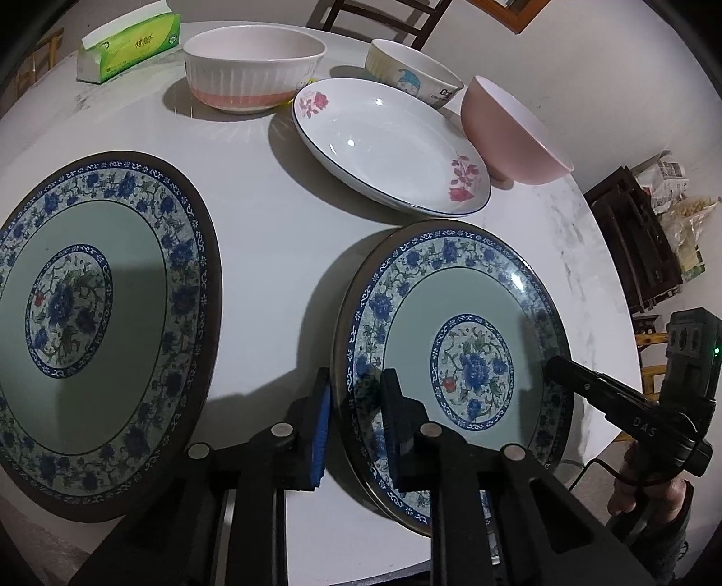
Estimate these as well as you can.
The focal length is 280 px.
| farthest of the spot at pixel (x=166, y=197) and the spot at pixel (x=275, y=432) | The spot at pixel (x=166, y=197) |
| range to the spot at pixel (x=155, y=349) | 10 centimeters |
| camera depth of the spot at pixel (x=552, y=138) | 25 centimeters |
